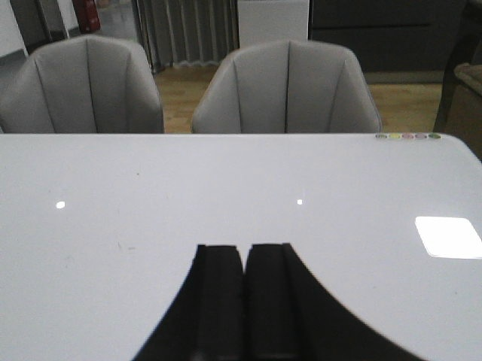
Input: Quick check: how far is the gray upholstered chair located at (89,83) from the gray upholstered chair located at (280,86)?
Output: 0.601 meters
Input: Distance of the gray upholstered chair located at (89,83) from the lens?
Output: 1.166 meters
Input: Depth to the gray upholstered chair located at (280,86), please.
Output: 1.005 meters
